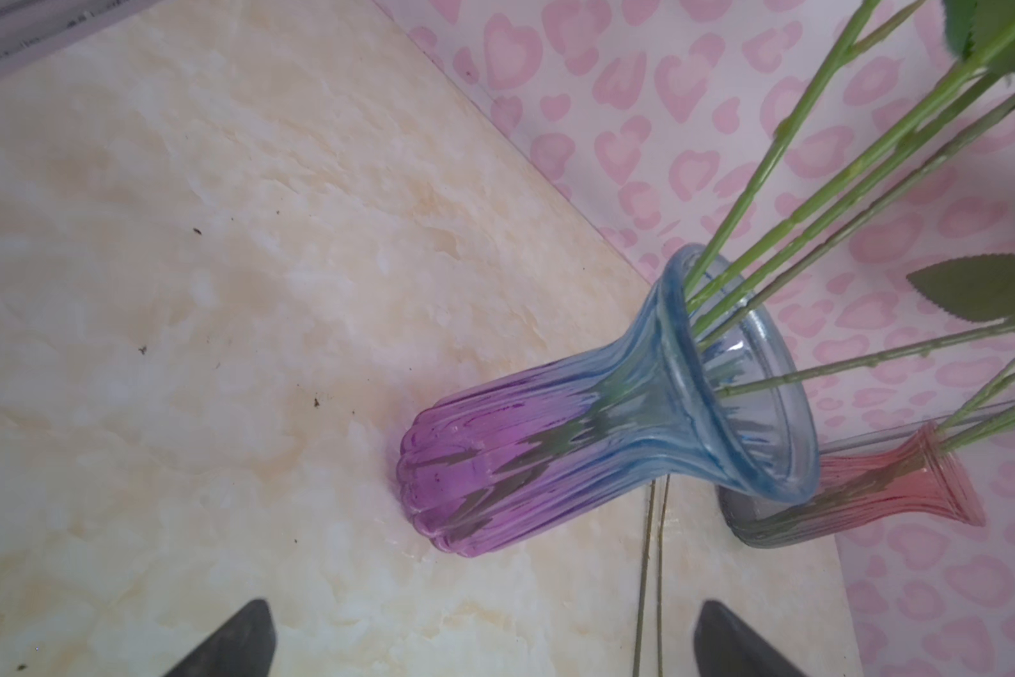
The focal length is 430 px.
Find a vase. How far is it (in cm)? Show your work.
Location: (524, 450)
Endpoints: (409, 429), (793, 365)
Size in pixels = √((793 - 409)² + (429 - 365)²) = 389 px
Actual size ≈ 21.3 cm
Distance from the camera = focal length × actual size / size in pixels = 430 × 21.3 / 389 = 23.5 cm
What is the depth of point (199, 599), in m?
0.217
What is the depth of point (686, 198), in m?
0.585
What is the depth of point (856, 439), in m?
0.830
